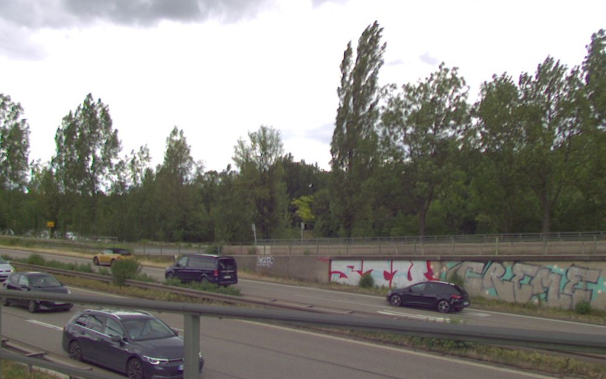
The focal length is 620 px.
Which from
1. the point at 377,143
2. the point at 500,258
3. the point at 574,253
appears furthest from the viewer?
the point at 377,143

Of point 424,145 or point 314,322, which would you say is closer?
point 314,322

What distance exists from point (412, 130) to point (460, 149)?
5.55m

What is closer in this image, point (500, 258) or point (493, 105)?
point (500, 258)

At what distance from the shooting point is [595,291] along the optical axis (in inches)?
1224

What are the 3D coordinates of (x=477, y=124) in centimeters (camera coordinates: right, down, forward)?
(1224, -435, 4472)

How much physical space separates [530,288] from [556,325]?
5.40 metres

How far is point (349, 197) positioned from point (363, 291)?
20455mm

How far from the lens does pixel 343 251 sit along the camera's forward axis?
160 ft

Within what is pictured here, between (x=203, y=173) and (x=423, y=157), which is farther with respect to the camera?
(x=203, y=173)

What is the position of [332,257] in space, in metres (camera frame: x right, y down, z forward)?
(2.30, 5.21, 48.79)

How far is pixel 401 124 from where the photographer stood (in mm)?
45389

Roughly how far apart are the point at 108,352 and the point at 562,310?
2483cm

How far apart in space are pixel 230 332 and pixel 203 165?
5356cm

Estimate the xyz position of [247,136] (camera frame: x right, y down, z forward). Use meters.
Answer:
(-5.89, -5.35, 65.74)

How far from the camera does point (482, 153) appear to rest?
141ft

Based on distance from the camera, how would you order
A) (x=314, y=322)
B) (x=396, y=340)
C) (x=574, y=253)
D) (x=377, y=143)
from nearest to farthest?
(x=396, y=340) → (x=314, y=322) → (x=574, y=253) → (x=377, y=143)

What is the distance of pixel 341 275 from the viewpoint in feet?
134

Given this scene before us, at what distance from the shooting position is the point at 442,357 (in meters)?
19.4

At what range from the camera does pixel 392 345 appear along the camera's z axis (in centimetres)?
2064

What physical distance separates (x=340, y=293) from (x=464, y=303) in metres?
10.1

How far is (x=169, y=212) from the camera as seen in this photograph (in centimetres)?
7670

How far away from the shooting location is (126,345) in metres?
14.9
